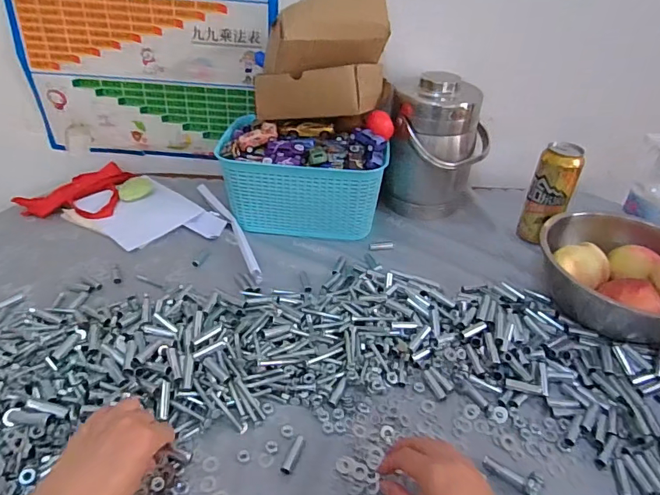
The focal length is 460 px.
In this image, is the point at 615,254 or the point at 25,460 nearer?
the point at 25,460

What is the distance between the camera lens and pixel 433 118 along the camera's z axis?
2.525ft

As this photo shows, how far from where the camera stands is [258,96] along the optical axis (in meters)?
0.753

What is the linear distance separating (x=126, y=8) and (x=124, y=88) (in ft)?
0.464

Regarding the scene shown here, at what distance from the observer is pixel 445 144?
795 mm

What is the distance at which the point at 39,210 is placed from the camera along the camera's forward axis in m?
0.817

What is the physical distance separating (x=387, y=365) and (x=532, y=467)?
7.20 inches

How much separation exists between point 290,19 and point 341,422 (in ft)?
1.820

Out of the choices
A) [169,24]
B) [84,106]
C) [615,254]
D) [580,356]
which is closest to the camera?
[580,356]

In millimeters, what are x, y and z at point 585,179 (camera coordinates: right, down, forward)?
(503, -133, 903)

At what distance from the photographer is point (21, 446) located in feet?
1.445

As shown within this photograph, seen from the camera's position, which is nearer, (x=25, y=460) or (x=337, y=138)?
(x=25, y=460)

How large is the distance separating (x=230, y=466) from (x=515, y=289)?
1.516 feet

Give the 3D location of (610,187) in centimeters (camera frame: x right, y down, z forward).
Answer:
(51.8, -11.2, 85.0)

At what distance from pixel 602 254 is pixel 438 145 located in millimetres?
307

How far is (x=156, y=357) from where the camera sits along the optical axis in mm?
532

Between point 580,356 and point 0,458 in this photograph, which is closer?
point 0,458

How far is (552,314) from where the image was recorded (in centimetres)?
62.1

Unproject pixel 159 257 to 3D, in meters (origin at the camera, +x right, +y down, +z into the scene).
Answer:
(-0.272, 0.016, 0.736)

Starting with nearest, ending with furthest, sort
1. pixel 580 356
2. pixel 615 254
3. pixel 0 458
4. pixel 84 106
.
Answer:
pixel 0 458 < pixel 580 356 < pixel 615 254 < pixel 84 106

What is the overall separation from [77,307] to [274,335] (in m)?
0.287

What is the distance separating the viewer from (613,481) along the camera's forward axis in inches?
18.28

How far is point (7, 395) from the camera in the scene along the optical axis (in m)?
0.476
